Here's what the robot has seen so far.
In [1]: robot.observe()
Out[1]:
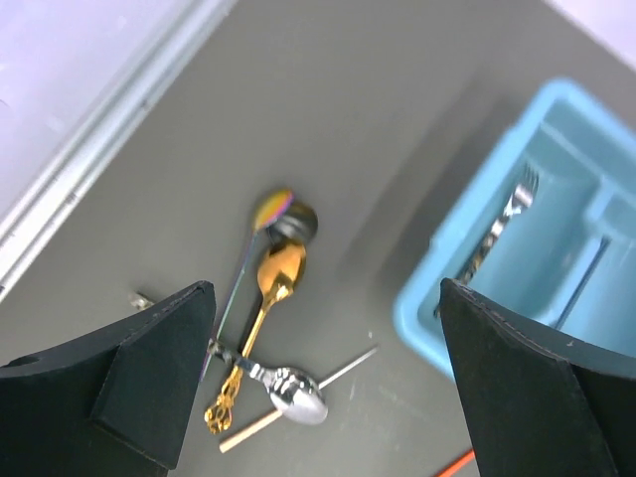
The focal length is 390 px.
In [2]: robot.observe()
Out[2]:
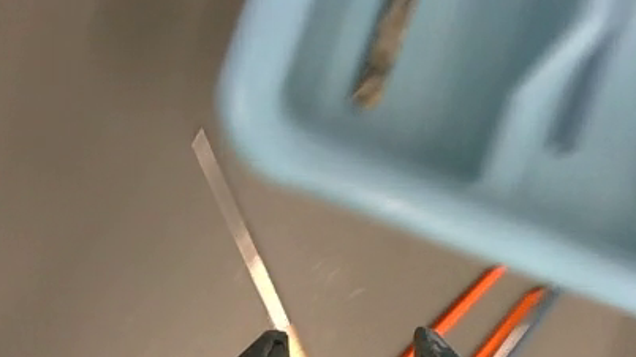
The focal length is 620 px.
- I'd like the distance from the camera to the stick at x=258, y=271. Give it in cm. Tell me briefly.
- 30.4 cm.
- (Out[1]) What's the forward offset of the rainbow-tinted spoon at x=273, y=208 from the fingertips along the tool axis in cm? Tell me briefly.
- 18.5 cm along the approach axis.
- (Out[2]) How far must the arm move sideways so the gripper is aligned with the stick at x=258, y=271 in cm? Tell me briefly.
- About 4.4 cm left.
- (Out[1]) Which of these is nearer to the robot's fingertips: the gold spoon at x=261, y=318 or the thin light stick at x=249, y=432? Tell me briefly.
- The gold spoon.
